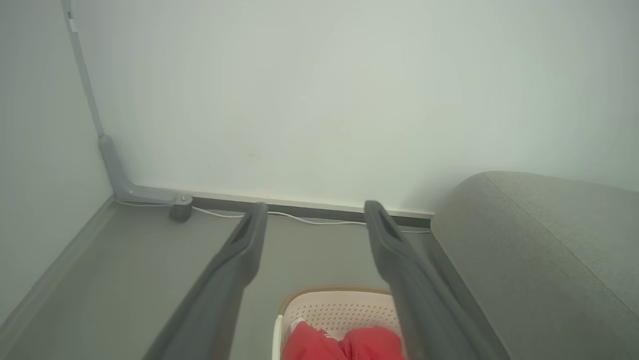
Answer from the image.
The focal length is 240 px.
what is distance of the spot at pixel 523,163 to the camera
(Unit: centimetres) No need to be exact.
81 cm, roughly.
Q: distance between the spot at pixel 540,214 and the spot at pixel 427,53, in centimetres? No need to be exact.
Roughly 44 cm.
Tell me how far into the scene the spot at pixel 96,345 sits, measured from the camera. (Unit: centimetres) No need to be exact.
Depth: 45 cm.
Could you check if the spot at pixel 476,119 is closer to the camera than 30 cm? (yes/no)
No.
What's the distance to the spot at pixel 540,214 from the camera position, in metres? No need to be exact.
Depth: 0.49 m.
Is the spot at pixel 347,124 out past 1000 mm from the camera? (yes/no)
No.
